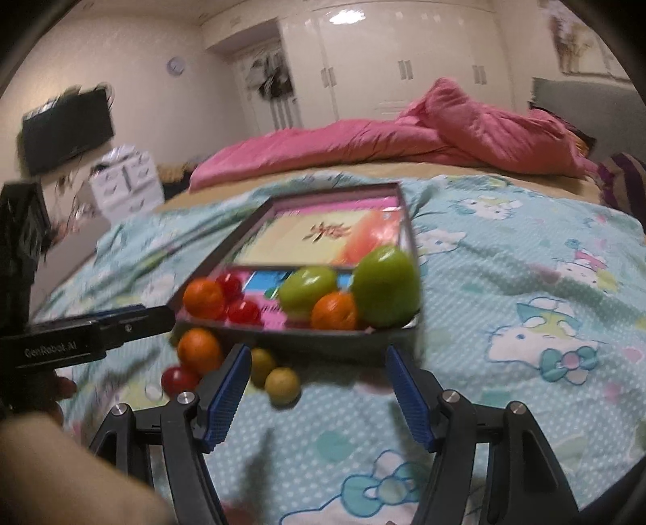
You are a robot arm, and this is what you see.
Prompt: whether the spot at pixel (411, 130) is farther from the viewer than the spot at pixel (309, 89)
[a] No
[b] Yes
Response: [a]

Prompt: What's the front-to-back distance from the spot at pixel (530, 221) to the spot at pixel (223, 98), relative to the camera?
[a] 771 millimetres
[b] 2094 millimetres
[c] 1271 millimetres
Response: [b]

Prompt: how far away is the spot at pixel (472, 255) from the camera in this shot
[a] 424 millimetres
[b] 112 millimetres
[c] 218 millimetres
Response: [c]

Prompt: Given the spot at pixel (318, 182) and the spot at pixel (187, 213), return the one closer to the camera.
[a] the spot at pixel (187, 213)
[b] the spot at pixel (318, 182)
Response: [b]

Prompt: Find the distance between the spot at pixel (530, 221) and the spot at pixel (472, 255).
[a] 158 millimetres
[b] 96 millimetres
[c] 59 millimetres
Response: [a]

